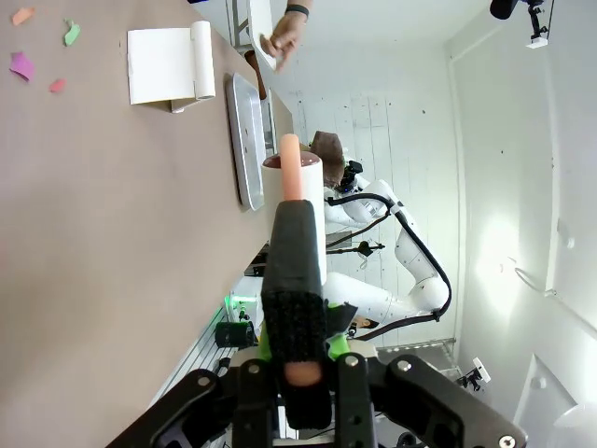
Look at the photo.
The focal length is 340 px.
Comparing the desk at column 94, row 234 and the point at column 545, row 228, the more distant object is the point at column 545, row 228.
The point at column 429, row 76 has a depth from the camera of 385 cm.
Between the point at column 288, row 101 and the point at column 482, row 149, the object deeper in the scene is the point at column 288, row 101.
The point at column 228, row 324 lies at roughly 99 cm from the camera.
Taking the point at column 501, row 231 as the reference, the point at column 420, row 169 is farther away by 110 cm.
